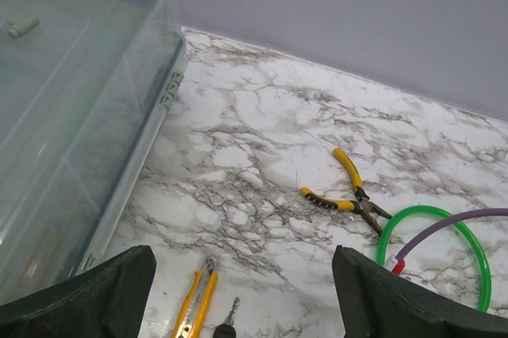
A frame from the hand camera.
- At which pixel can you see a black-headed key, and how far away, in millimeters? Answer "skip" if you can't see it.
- (223, 334), 399mm
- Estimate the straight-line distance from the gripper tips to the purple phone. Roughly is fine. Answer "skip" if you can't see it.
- skip
